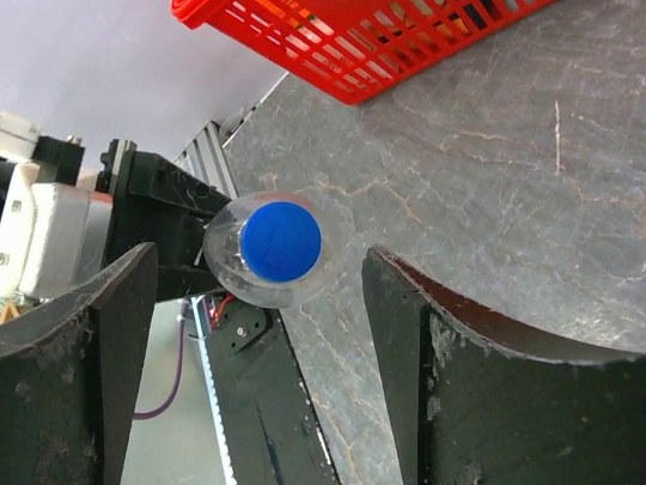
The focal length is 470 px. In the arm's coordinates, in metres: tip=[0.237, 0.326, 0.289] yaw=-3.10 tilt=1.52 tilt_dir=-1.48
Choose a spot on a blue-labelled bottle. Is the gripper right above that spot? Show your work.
Blue-labelled bottle: pixel (272, 250)
Going straight down, the gripper lands at: (541, 393)
Offset right in the picture ≈ -0.010 m
Offset up in the picture ≈ 0.012 m
Picture right, in the arm's axes = (cos(yaw), sin(yaw)) = (cos(-3.10), sin(-3.10)) = (-0.999, -0.042)
Picture up, in the arm's axes = (-sin(yaw), cos(yaw)) = (0.042, -0.999)
Move = offset right × picture right + offset up × picture up = -0.010 × (-0.999, -0.042) + 0.012 × (0.042, -0.999) = (0.010, -0.012) m
New position = tip + move = (0.237, 0.326) + (0.010, -0.012) = (0.247, 0.314) m
Distance to move = √(0.010² + (-0.012)²) = 0.016 m
Lined up (within 0.02 m)? 0.016 < 0.02, so yes
